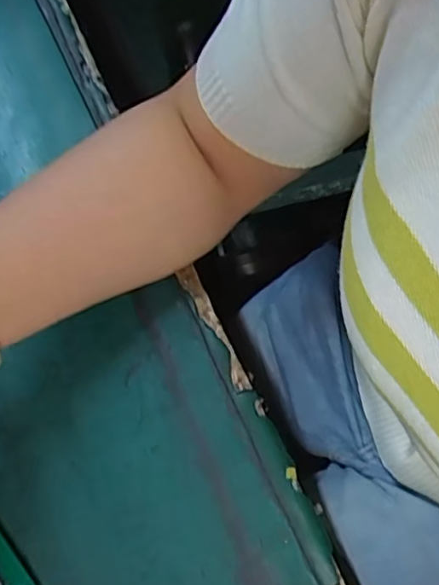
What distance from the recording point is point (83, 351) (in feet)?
1.288

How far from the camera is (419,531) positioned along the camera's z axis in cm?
40.2

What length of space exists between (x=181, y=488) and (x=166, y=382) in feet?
0.211

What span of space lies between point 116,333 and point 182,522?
12.6 cm

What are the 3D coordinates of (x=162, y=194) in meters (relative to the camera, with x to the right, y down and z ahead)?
(-0.031, -0.054, 0.344)

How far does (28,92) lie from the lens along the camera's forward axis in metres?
0.454

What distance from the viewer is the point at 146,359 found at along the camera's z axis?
38.9cm

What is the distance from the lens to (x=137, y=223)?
342 mm

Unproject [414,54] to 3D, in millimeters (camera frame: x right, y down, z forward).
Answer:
(73, -88, 221)

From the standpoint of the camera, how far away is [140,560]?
34.8 cm

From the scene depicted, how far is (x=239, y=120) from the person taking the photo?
324mm

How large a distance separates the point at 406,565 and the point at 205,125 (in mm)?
315

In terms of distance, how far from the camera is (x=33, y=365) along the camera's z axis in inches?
15.33

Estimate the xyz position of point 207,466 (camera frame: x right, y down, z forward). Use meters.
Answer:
(-0.006, 0.106, 0.359)

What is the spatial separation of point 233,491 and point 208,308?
117 millimetres

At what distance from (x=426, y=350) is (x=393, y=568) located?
0.719ft

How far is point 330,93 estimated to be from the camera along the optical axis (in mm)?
283

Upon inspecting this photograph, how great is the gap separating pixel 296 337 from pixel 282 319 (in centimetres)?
2.5
